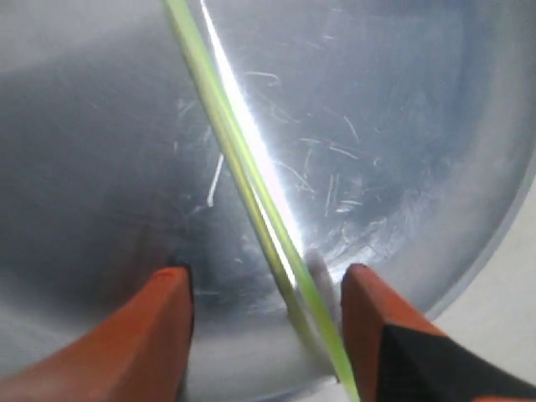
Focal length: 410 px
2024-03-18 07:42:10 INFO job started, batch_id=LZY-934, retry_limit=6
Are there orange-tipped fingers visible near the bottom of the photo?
Yes, two orange-tipped fingers can be seen near the bottom.

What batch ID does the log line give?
The batch ID in the log line is LZY-934.

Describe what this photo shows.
A close-up view shows a thin yellow-green stick running diagonally over a grey, shiny, rounded surface. Two dark fingers with orange tips reach in from the lower left and lower right, one on each side of the stick. A pale surface is visible in the lower right corner.

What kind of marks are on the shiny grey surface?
Short, light scratch-like marks

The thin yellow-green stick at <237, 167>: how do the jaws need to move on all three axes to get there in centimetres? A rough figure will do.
1 centimeter left, 3 centimeters up and 3 centimeters forward

